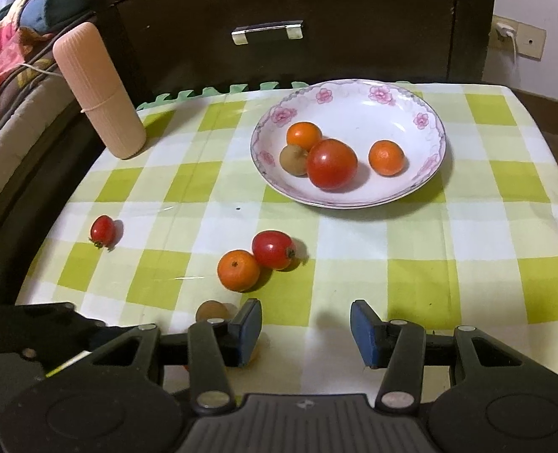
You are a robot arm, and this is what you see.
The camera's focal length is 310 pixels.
Operator: How far away from the viewer does the point at (547, 268) sit?
Robot: Approximately 18 cm.
Operator: What's the camera's distance to the point at (102, 128)?
Robot: Approximately 33 cm.
Operator: What's the camera depth reading for the point at (168, 11)?
Robot: Approximately 34 cm.
Operator: From where the camera sits, does the point at (103, 116) lie nearer than the point at (369, 263)?
Robot: No.
Operator: whether the point at (243, 283) is farther from the viewer than the point at (66, 283)
Robot: No.
Operator: If you stretched a string from the point at (547, 268) straight to the point at (66, 283), how long would it be?
Robot: Approximately 46 cm.
Operator: How far from the point at (103, 116) is the point at (102, 128)?
Robot: Approximately 2 cm.
